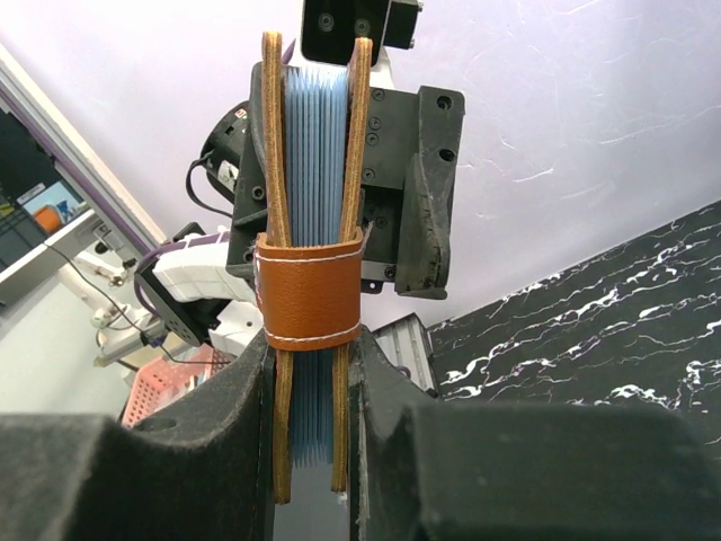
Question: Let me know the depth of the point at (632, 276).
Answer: 683mm

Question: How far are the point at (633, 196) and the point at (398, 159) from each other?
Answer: 659mm

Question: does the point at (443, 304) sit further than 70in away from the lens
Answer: nope

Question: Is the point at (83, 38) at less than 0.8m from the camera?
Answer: yep

